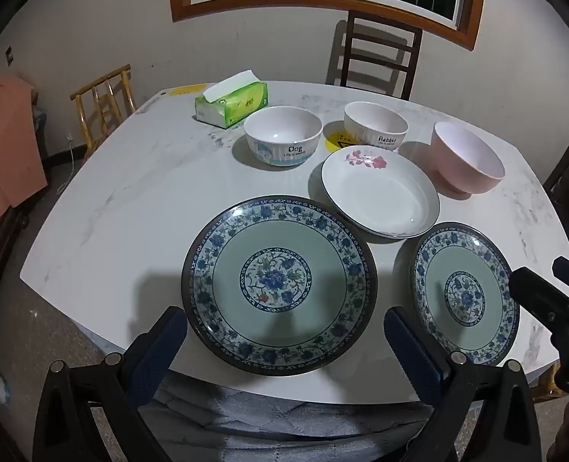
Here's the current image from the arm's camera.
[INFO] point (414, 193) camera distance: 307 mm.
[INFO] point (170, 346) observed depth: 78 mm.
[INFO] point (307, 219) distance from viewpoint: 272 mm.
[INFO] depth of point (178, 393): 202 mm.
[INFO] depth order point (322, 437) vs point (428, 190) - farther: Point (428, 190).
